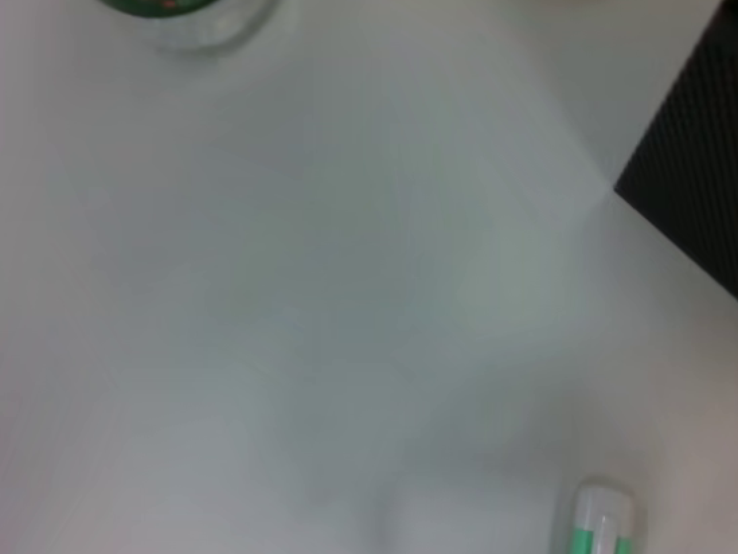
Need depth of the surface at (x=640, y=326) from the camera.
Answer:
0.241 m or so.
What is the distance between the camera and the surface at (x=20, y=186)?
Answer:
Its depth is about 0.273 m.
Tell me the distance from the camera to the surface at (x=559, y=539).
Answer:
Depth: 0.233 m.
